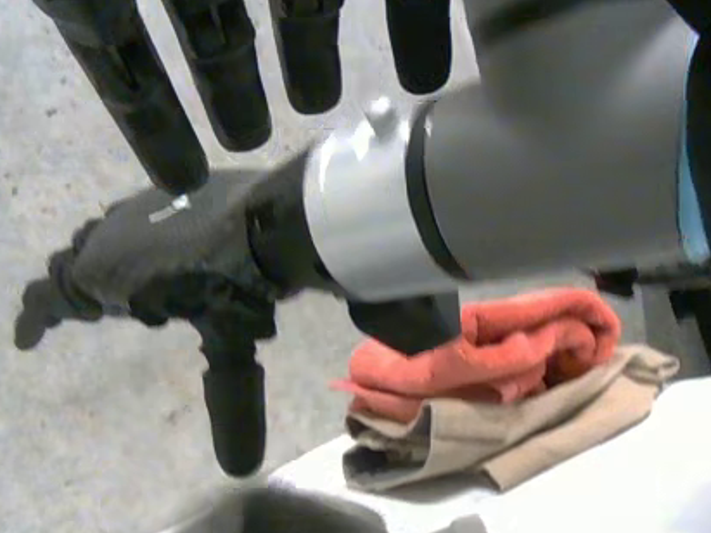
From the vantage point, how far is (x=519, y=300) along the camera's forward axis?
50.0 cm

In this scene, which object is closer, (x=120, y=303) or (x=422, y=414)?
(x=120, y=303)

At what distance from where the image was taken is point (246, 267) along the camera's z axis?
0.257m

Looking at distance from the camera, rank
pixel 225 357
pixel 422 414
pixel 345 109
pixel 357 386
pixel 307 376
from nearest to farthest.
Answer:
1. pixel 225 357
2. pixel 422 414
3. pixel 357 386
4. pixel 307 376
5. pixel 345 109

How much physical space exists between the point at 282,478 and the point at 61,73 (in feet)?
1.607

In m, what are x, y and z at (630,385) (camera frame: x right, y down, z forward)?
(0.224, 0.096, 0.526)

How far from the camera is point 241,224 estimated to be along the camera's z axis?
258 millimetres

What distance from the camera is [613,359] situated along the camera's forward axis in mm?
535

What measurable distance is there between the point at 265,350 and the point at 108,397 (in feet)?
0.640

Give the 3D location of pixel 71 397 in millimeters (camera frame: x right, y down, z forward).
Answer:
(-276, 129, 690)

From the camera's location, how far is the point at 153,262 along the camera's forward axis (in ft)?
0.892

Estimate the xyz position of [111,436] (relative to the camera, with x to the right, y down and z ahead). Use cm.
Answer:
(-24.5, 17.3, 70.3)

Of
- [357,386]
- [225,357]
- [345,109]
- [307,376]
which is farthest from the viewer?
[345,109]

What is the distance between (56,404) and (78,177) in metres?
0.236

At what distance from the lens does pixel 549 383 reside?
1.712 feet

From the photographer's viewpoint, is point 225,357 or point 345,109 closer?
point 225,357

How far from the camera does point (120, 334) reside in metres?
0.737

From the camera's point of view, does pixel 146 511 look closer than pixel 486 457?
No

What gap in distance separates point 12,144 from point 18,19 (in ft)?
0.443

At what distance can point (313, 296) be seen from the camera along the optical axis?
912 millimetres

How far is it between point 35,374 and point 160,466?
154mm

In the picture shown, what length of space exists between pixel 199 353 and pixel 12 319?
0.190 m

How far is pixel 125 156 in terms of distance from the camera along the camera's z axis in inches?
31.12
